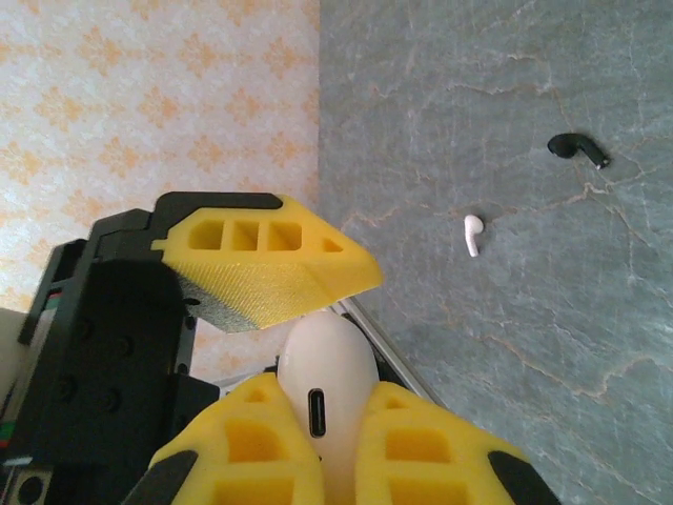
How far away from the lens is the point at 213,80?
614 millimetres

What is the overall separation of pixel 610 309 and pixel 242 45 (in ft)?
1.937

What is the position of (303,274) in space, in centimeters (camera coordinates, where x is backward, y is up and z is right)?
(-11.8, -0.7, -1.1)

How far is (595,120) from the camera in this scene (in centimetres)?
22.0

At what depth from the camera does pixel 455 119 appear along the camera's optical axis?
0.324 metres

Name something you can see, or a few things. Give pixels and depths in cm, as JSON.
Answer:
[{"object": "white case", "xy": [324, 368], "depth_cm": 8.2}]

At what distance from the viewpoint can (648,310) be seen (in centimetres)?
20.8

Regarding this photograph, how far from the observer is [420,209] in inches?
15.40

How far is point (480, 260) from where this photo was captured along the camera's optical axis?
323 millimetres

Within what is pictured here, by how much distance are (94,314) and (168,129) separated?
575 mm

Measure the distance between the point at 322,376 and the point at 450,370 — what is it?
33.1 cm

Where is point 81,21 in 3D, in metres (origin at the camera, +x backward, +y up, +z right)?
(-0.526, 0.294, -0.335)

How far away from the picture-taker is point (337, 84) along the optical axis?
1.737 ft

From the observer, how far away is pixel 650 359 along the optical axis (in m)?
0.211

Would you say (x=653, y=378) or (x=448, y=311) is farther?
(x=448, y=311)

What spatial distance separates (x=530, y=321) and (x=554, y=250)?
56mm

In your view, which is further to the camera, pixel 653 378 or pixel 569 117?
pixel 569 117

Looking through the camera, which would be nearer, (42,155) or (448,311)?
(448,311)
